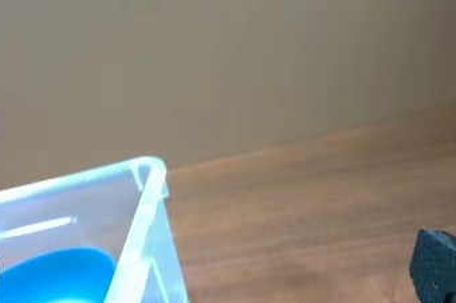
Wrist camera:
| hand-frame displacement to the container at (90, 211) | Left: 11.5 centimeters; down: 19.2 centimeters; forward: 23.9 centimeters. |
